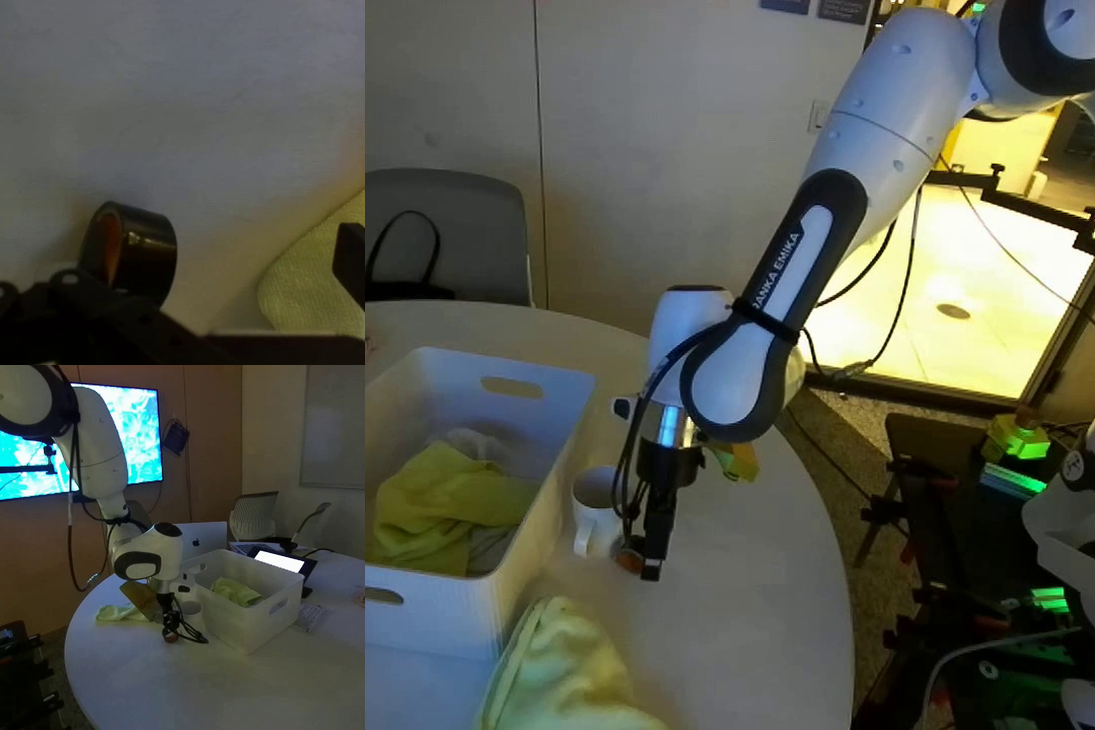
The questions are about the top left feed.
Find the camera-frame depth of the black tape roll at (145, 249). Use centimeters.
Approx. 17.1cm
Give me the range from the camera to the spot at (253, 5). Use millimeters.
Approx. 194mm
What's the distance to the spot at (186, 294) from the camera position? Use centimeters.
Approx. 24.5cm
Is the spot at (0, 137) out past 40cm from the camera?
No
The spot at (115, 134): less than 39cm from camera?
Yes
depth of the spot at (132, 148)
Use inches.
Approx. 7.7in
